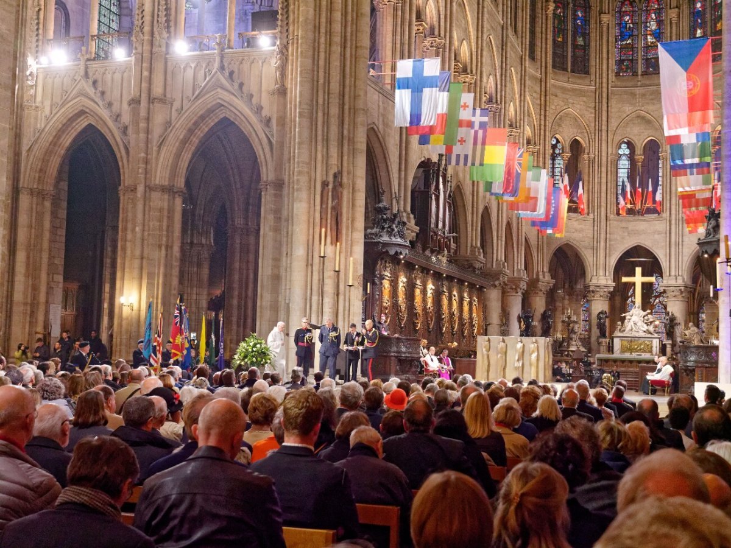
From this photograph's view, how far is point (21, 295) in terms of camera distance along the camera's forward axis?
25.1 metres

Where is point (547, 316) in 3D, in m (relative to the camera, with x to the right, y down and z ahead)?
(8.47, 1.97, 42.03)

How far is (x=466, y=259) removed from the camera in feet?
115

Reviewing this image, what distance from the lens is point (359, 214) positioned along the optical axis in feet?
76.6

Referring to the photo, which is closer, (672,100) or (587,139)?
(672,100)

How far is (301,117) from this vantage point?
23.0 metres

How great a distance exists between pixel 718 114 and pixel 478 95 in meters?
13.6

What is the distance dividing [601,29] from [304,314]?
3085 centimetres

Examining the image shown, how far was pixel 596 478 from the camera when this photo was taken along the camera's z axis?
14.5ft

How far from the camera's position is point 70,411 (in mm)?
8242

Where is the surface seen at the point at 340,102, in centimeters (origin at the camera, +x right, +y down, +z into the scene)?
(-66, -444, 2339)

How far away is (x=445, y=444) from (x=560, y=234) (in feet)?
98.7

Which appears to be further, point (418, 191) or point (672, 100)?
point (418, 191)

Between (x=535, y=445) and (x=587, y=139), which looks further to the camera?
(x=587, y=139)

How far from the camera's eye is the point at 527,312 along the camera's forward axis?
1537 inches

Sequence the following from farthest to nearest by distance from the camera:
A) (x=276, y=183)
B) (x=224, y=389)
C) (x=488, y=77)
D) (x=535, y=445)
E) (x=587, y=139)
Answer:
1. (x=587, y=139)
2. (x=488, y=77)
3. (x=276, y=183)
4. (x=224, y=389)
5. (x=535, y=445)

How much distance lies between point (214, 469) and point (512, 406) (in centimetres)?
423

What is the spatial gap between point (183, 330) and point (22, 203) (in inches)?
343

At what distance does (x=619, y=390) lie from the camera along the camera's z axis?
11203 mm

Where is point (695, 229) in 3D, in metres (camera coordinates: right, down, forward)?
(12.11, -1.62, 33.12)

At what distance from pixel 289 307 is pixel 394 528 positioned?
1808 centimetres

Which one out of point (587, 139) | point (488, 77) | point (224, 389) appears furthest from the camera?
point (587, 139)

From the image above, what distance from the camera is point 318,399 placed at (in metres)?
4.66
